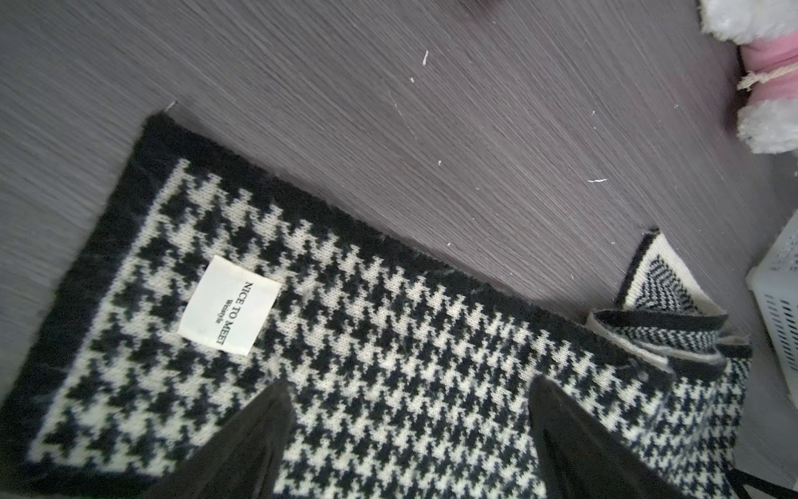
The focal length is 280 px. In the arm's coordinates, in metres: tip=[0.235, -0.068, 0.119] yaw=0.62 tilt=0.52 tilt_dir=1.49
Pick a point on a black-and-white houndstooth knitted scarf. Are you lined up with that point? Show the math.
Black-and-white houndstooth knitted scarf: at (389, 345)
Where the gripper would land: (352, 307)
Error right in the picture ≈ 0.026 m
Error up in the picture ≈ -0.029 m
Picture right, in the arm's axes = (cos(yaw), sin(yaw)) = (cos(0.62), sin(0.62)) = (0.814, 0.581)
Picture up, in the arm's axes = (-sin(yaw), cos(yaw)) = (-0.581, 0.814)
Move = error right * picture right + error up * picture up = 0.026 * (0.814, 0.581) + (-0.029) * (-0.581, 0.814) = (0.038, -0.009) m
Target = tip + move = (0.235, -0.068) + (0.038, -0.009) = (0.273, -0.077) m
Distance to move = sqrt(0.038^2 + (-0.009)^2) = 0.039 m
Lined up (within 0.02 m)? 0.039 >= 0.02, so no
